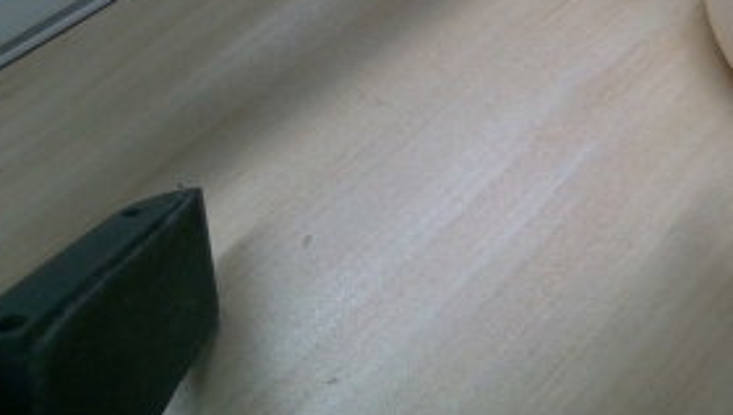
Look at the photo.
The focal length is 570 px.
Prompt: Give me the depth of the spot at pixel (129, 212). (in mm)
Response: 79

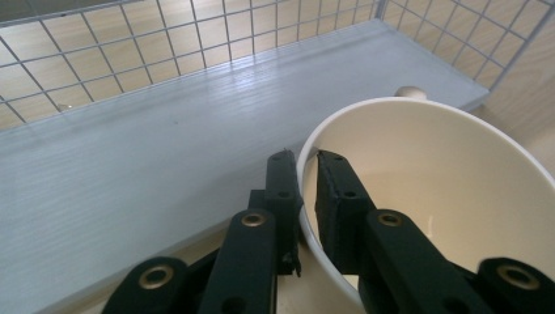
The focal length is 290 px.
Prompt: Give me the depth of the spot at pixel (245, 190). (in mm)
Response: 187

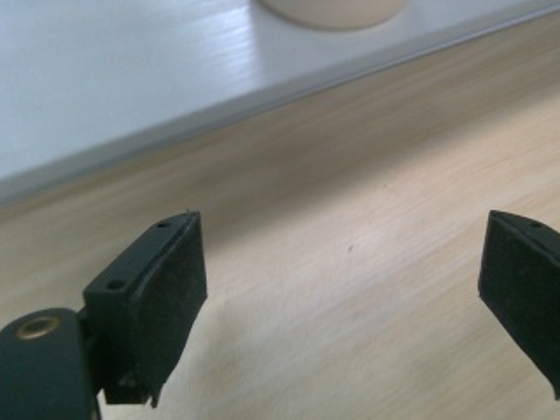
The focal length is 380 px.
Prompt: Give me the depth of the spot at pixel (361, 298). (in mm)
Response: 128

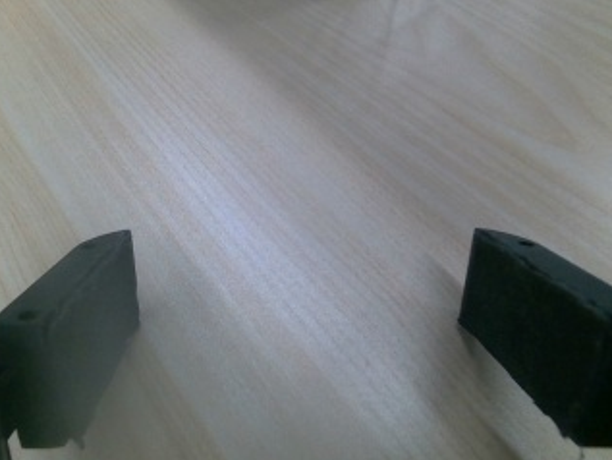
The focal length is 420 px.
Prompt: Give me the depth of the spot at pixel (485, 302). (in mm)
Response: 86

